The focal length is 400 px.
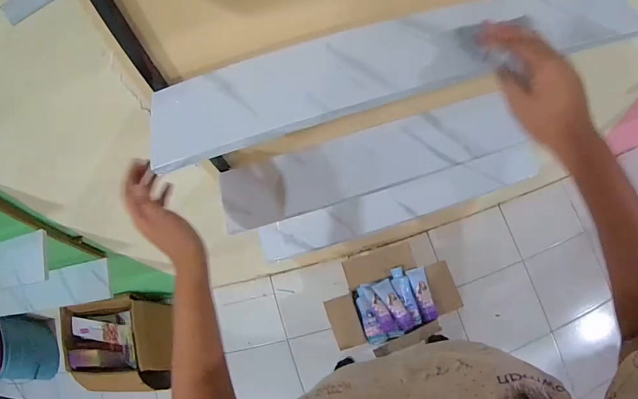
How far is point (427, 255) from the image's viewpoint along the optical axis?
1.226 meters

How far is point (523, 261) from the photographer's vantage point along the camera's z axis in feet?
4.308

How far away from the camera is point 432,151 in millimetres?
591

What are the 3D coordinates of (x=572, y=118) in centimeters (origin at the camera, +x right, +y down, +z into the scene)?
(22.5, -6.8, 29.9)

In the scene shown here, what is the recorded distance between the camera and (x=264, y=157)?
24.88 inches

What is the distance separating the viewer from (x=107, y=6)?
318 mm

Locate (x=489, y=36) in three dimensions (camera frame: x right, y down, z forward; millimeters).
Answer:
(165, -158, 340)

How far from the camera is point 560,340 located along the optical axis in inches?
45.90

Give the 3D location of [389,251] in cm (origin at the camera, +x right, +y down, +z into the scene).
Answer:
(21.4, 16.2, 121.0)

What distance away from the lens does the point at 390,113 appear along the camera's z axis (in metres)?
0.604

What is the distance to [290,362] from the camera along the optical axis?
132.6cm

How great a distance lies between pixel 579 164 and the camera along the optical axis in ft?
0.993
